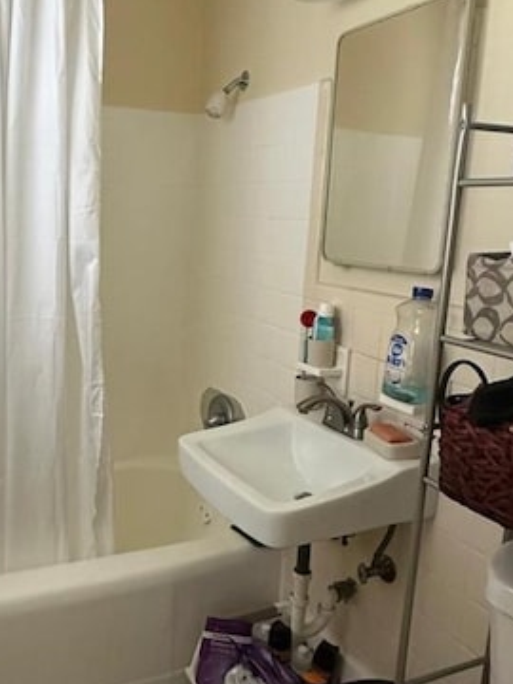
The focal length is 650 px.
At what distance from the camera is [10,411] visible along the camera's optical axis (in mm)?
1603

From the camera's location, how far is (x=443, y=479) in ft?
3.74

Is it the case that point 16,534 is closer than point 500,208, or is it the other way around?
point 500,208

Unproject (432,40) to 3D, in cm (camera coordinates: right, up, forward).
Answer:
(37, 66, 149)

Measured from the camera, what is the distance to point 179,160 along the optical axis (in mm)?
2417

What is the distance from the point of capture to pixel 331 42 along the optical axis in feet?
5.85

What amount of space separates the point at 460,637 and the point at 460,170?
3.23ft

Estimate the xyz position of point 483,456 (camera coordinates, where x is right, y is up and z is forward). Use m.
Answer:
(0.33, -0.17, 1.05)

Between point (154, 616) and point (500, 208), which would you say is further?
point (154, 616)

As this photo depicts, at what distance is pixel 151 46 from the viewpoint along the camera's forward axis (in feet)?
7.53

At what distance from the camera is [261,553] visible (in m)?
1.92

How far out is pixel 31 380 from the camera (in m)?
1.62

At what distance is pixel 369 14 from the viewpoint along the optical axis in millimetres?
1658

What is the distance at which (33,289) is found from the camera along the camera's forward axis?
158 cm

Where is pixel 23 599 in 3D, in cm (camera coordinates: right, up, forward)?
(-57, -62, 152)

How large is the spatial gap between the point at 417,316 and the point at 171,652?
3.63 ft

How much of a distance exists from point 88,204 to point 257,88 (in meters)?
0.81

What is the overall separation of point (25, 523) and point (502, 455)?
1.22 m

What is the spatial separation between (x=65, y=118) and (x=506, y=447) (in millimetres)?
1213

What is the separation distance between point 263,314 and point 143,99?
919mm
